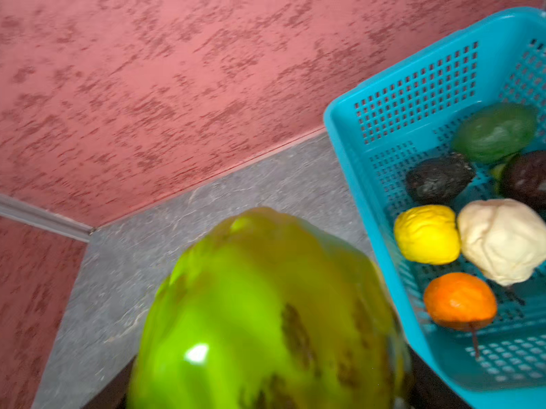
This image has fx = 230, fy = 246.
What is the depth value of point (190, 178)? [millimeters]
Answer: 604
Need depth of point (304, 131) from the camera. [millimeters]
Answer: 495
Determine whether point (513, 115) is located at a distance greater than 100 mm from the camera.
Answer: Yes
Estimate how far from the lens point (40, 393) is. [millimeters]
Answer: 536
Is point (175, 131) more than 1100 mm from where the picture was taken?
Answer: No
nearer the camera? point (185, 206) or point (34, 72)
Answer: point (34, 72)
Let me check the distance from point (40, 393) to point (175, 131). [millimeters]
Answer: 650
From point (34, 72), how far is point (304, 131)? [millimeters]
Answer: 469
